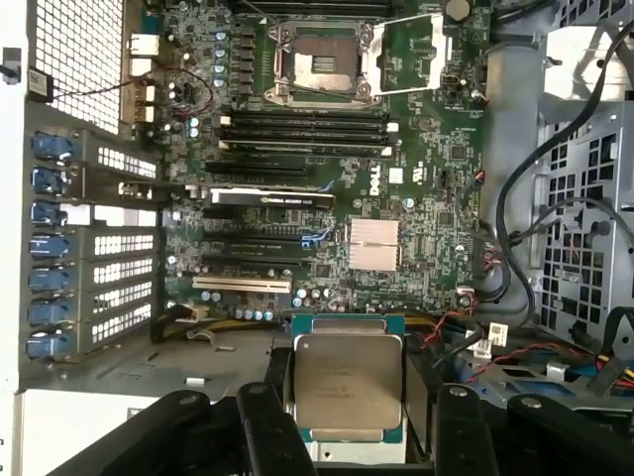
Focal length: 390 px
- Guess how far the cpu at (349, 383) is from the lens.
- ~156 mm.
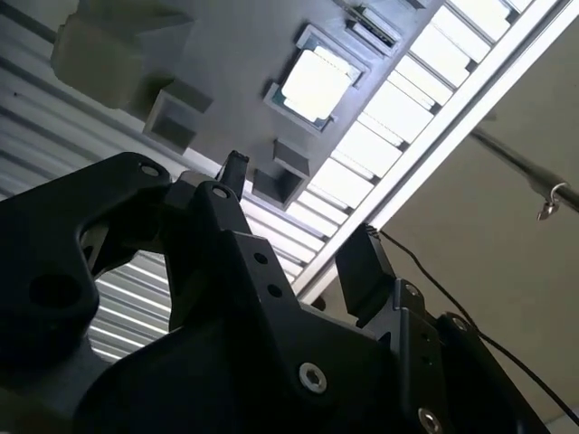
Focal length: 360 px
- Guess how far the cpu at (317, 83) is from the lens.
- ~267 mm.
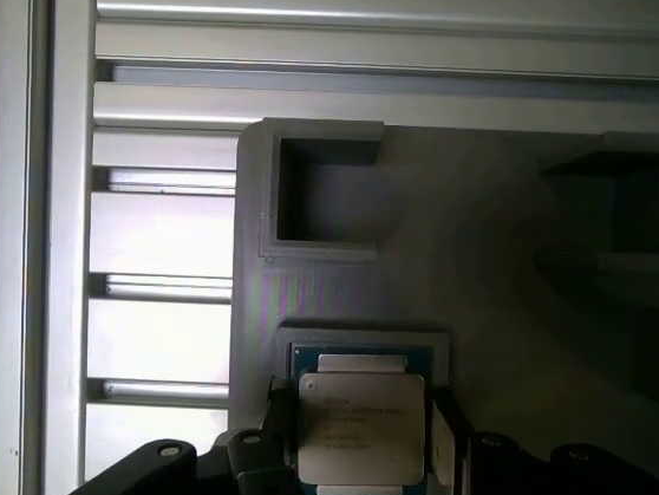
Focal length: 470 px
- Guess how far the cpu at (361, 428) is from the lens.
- ~152 mm.
